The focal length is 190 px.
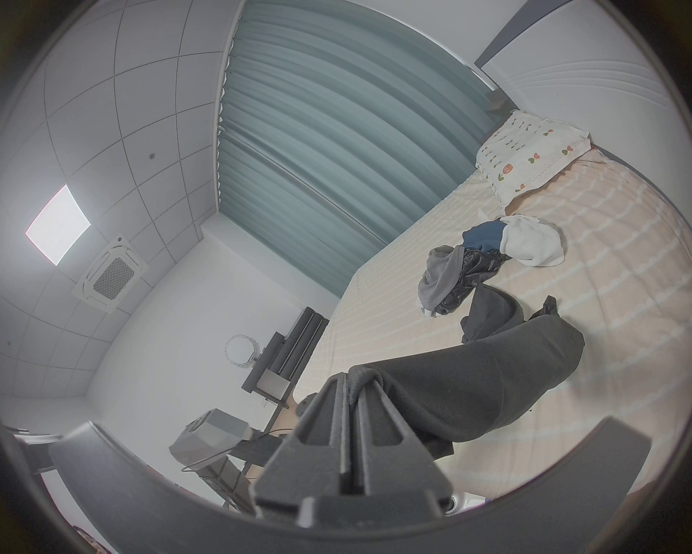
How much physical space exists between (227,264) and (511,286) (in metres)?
3.723

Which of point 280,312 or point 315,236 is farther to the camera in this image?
point 280,312

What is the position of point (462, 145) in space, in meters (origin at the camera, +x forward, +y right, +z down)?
(1.081, 0.883, -0.989)

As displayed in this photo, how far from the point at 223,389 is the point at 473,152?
418.7cm

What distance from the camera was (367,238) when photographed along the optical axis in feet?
7.081

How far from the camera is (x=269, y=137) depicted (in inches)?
63.19

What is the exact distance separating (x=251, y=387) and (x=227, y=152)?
10.583 feet

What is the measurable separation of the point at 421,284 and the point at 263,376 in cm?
305.0

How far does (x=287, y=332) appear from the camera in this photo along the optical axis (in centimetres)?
312.9

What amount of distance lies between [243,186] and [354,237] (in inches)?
68.64

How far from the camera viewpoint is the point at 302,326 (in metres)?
3.000

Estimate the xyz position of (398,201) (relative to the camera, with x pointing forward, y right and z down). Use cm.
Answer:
(166.6, 50.8, -71.7)

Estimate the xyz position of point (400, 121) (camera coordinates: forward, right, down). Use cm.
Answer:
(113.9, 42.2, -119.2)

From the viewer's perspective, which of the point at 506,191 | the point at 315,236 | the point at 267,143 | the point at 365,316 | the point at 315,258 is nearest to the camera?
the point at 506,191

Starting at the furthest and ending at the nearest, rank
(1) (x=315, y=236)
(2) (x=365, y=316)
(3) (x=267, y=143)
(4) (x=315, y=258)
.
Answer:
(4) (x=315, y=258) > (1) (x=315, y=236) > (3) (x=267, y=143) > (2) (x=365, y=316)

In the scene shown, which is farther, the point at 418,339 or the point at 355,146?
the point at 355,146

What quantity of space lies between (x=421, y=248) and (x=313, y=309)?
2.485 metres

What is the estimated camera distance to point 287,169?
1847 millimetres

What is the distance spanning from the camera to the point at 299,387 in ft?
4.166

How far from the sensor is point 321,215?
2172 mm

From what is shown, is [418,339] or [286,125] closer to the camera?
[418,339]

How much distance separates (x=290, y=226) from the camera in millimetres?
2549

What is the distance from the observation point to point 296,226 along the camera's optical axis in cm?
249.8
